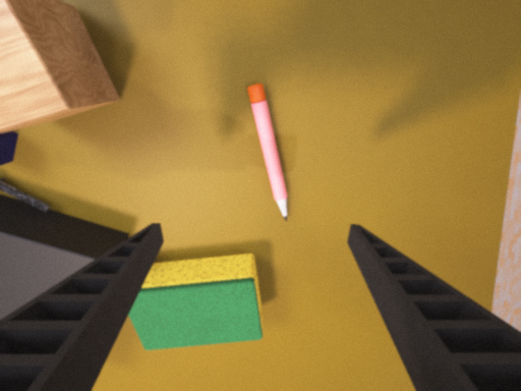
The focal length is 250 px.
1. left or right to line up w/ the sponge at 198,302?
Left
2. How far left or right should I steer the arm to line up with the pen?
Right by 1 cm
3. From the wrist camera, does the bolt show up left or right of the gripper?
Left
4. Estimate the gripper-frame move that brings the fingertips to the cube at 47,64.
Left by 9 cm, up by 8 cm, forward by 2 cm
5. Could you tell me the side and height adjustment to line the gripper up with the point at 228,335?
Left by 2 cm, down by 13 cm
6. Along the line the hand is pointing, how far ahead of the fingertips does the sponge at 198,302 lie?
3 cm
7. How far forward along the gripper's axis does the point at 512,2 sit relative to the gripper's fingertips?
8 cm
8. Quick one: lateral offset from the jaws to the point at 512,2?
Right by 15 cm
